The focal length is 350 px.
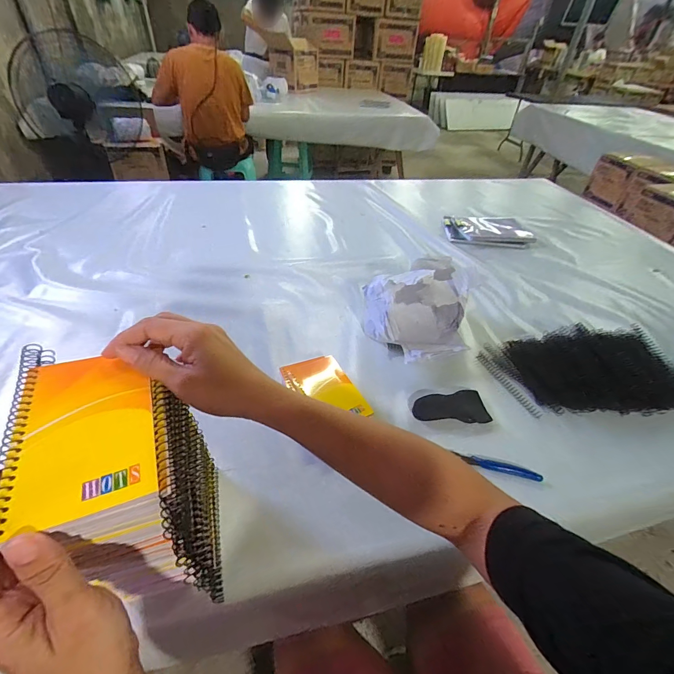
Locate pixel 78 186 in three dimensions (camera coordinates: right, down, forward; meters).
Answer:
(-0.830, -0.481, 1.115)

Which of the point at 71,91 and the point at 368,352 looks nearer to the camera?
the point at 368,352

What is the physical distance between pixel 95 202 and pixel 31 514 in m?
1.13

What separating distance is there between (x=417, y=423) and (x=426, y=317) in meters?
0.26

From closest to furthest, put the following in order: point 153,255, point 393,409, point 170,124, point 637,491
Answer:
1. point 393,409
2. point 637,491
3. point 153,255
4. point 170,124

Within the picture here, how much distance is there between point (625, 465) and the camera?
24.66 inches

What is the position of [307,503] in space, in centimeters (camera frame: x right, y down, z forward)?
(-3.8, 21.3, 44.4)

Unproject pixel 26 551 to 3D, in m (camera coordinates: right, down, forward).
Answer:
(-0.161, 0.111, 0.180)

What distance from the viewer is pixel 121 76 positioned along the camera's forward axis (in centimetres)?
210.1

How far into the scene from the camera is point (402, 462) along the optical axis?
0.28 meters

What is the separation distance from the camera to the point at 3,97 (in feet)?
5.55

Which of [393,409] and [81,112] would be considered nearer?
[393,409]

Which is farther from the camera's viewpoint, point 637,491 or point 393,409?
point 637,491

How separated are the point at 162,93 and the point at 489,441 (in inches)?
83.38

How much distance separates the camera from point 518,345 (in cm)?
67.9

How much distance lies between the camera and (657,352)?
627mm

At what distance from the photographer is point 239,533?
1.337 ft

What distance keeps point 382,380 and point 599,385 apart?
0.36 meters

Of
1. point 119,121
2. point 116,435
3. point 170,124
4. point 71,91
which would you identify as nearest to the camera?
point 116,435

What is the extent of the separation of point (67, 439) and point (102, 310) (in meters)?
0.55

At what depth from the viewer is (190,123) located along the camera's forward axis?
5.849 ft

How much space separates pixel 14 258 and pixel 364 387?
0.84 metres

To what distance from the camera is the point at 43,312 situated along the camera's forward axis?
0.67 m
